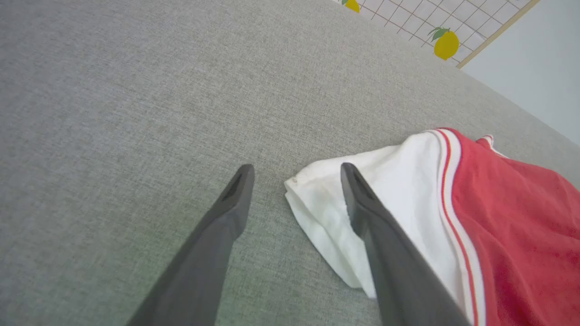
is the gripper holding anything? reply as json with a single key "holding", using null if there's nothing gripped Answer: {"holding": null}
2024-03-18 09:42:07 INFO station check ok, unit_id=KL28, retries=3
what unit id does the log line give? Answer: the unit id is KL28.
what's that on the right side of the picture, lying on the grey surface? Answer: a red and white piece of fabric
how far apart the wood-coloured trim strip at pixel (498, 34) and the spot at pixel (534, 77)
Use centimeters. Digits only. Answer: 44
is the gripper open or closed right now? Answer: it's open, with a gap between the two fingers.
